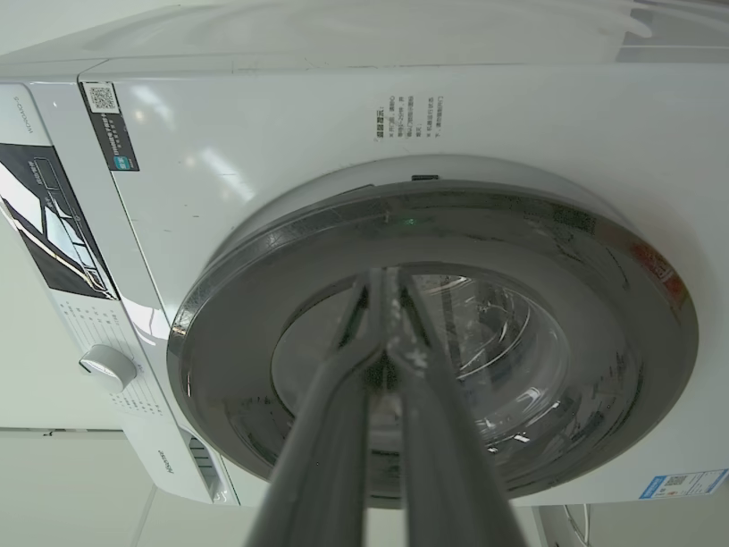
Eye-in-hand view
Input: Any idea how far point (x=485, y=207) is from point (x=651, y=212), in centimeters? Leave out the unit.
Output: 16.3
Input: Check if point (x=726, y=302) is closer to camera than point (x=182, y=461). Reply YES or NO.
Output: YES
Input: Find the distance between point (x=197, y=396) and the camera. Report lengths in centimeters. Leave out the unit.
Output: 41.3
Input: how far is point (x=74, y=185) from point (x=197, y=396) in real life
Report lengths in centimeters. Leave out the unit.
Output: 20.9
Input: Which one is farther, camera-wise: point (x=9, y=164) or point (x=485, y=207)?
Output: point (x=9, y=164)
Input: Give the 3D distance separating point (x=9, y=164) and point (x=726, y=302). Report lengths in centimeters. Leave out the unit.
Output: 65.2
